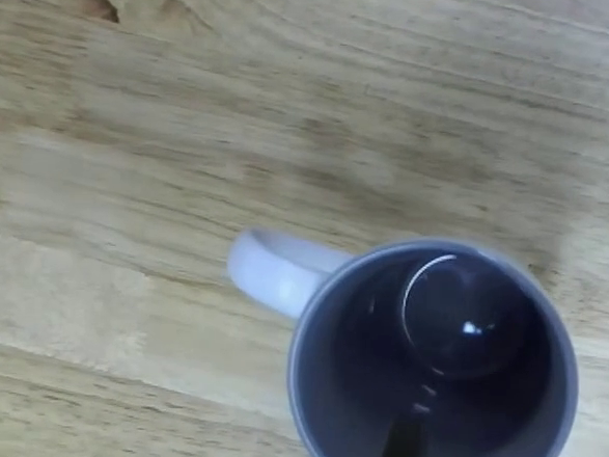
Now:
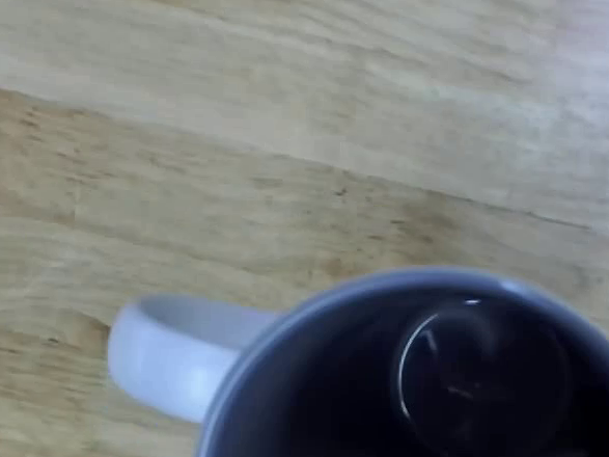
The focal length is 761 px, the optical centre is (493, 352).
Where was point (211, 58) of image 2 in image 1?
out of view
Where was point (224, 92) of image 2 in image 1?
out of view
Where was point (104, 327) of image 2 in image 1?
out of view
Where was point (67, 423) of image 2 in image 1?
[52, 89]
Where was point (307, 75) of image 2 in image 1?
out of view
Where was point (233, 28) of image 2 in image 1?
out of view
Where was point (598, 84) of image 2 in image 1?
out of view
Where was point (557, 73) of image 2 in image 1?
out of view
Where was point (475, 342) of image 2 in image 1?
out of view
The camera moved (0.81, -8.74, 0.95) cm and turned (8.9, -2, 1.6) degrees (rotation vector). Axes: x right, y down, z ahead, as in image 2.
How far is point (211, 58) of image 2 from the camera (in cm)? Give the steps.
In image 1: out of view, so can't triangulate
Depth ~ 32.5 cm
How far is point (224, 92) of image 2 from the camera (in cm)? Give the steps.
In image 1: out of view, so can't triangulate
Depth ~ 32.6 cm
